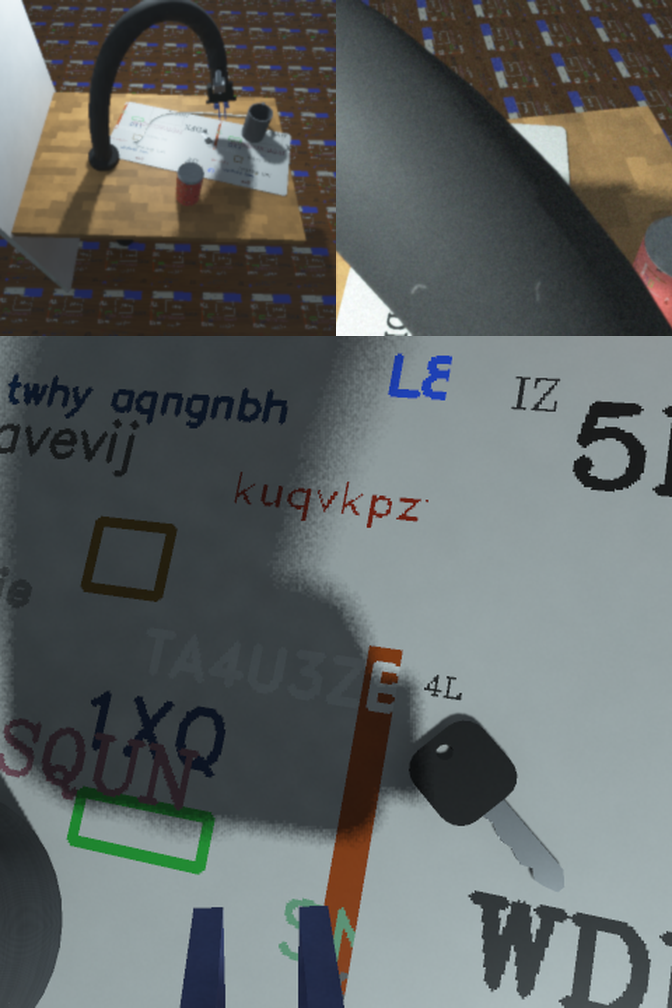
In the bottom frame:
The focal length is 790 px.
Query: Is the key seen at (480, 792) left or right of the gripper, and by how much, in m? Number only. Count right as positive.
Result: 0.052
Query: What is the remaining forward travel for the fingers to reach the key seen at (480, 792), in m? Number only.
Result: 0.060
